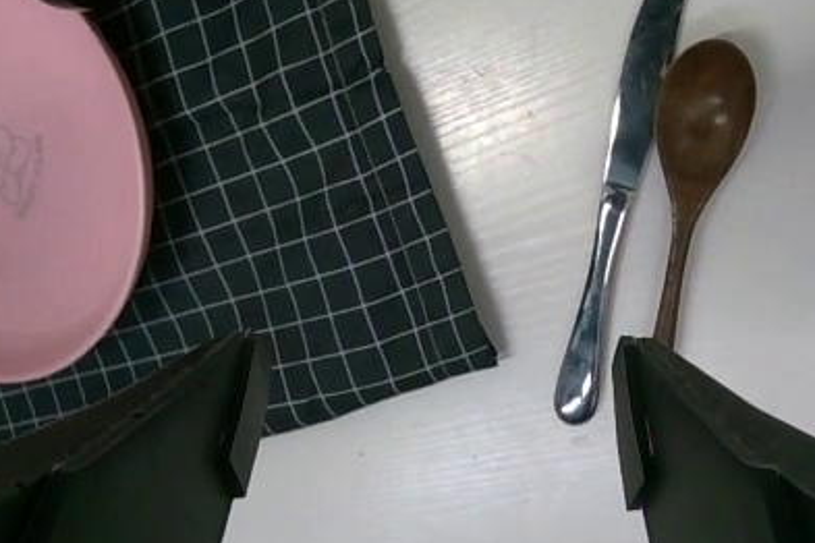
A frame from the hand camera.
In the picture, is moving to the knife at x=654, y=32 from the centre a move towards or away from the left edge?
away from
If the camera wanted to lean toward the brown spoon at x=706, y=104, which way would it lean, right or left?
right
